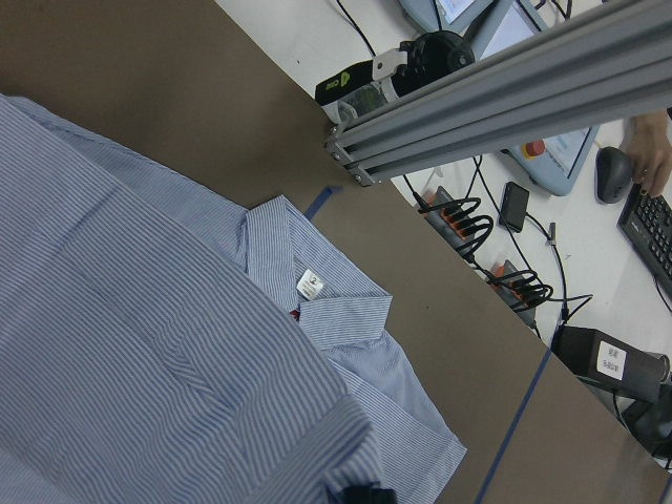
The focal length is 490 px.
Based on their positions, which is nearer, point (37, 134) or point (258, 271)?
point (37, 134)

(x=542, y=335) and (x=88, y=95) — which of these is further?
(x=542, y=335)

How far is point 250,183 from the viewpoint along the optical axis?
462 millimetres

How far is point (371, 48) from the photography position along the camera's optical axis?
664mm

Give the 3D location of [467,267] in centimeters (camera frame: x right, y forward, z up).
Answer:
(16.2, 60.4, -1.5)

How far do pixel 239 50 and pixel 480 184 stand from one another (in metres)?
0.44

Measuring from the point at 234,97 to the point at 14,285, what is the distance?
24.3 cm

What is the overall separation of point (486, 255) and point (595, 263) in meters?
0.30

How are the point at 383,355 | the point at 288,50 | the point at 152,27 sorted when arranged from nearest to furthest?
the point at 152,27 → the point at 383,355 → the point at 288,50

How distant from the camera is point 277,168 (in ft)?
1.56

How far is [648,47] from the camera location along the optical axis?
0.24 meters

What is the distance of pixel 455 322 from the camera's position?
1.938 feet

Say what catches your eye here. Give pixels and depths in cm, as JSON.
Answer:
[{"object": "white neck label", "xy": [307, 285], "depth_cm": 48.9}]

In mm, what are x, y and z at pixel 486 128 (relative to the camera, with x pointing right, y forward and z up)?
(109, 355, 92)

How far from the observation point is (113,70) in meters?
0.40

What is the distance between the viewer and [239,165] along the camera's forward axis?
0.46 m

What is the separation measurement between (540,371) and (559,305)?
0.748ft

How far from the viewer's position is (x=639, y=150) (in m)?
0.93
